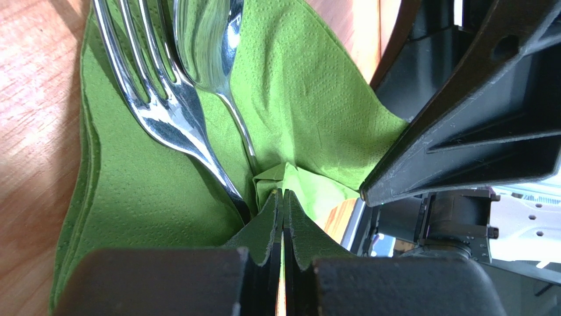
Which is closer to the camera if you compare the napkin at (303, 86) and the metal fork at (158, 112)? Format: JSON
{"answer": "metal fork"}
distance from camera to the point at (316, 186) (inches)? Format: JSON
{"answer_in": 6.9}
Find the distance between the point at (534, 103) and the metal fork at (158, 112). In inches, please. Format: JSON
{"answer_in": 5.5}
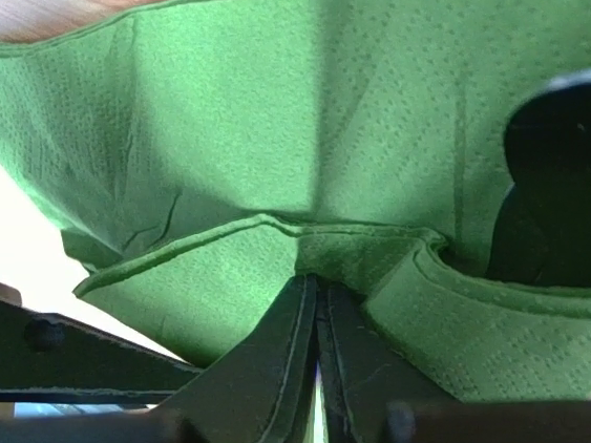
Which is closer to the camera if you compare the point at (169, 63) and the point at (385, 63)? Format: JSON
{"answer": "point at (385, 63)"}
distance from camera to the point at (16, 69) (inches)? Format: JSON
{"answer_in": 6.3}
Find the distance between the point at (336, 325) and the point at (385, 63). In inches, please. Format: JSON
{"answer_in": 1.7}
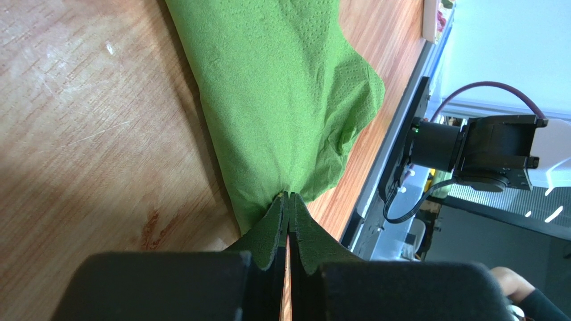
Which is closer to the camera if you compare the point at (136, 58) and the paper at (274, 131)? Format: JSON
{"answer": "point at (136, 58)"}
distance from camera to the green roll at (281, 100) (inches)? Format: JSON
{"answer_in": 4.9}
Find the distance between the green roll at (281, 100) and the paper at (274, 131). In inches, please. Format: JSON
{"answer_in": 0.5}
